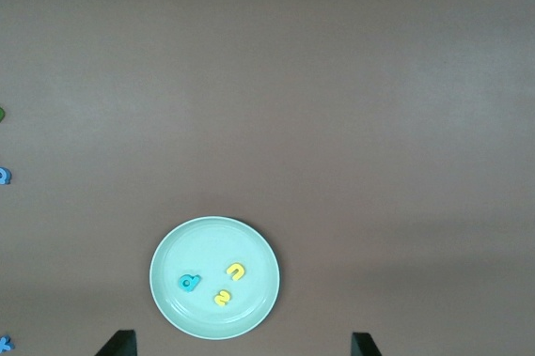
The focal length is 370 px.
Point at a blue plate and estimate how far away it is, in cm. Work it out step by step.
Position in the image: (211, 302)
Opposite edges: (150, 278), (278, 278)
Apparent size = 278 − 150 = 128 px
Real size ≈ 19.7 cm
Depth = focal length × real size / apparent size = 370 × 19.7 / 128 = 56.9 cm
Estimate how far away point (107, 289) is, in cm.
58.7
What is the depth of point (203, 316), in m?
0.583
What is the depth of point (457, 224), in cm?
57.0
